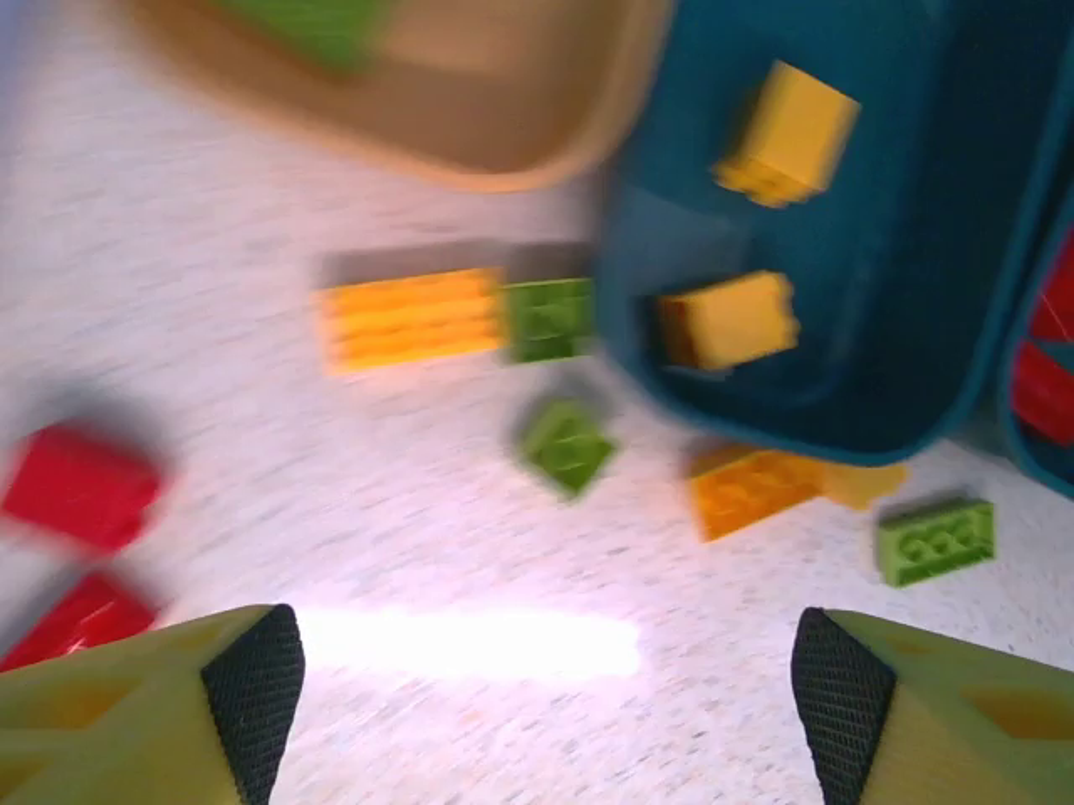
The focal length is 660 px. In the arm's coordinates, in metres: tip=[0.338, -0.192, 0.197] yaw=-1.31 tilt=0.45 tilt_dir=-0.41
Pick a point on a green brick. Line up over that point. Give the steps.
Green brick: pixel (930, 544)
Where the gripper would land: (420, 431)
Gap right in the picture ≈ 0.252 m
Gap up in the picture ≈ -0.067 m
Picture right, in the arm's axes = (cos(yaw), sin(yaw)) = (cos(-1.31), sin(-1.31)) = (0.258, -0.966)
Picture up, in the arm's axes = (-sin(yaw), cos(yaw)) = (0.966, 0.258)
Move = gap right × picture right + gap up × picture up = 0.252 × (0.258, -0.966) + (-0.067) × (0.966, 0.258) = (0.000, -0.261) m
New position = tip + move = (0.338, -0.192) + (0.000, -0.261) = (0.338, -0.453) m
Distance to move = √(0.000² + (-0.261)²) = 0.261 m
Lined up before the move (within 0.02 m)? 0.261 ≥ 0.02, so no
